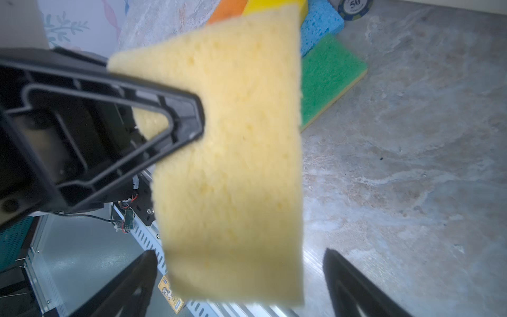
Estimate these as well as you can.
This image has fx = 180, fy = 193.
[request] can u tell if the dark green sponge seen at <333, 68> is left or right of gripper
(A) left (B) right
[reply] B
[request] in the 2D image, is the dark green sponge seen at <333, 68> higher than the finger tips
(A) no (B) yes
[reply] B
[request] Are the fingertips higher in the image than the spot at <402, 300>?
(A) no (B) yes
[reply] B
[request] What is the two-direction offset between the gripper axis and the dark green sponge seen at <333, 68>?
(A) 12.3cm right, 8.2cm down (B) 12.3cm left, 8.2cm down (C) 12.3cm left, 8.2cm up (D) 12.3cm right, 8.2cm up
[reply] D
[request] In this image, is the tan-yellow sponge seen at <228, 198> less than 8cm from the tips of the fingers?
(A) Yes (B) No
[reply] A
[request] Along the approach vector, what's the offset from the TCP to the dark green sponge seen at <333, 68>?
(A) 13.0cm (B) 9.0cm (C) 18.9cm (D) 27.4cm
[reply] C
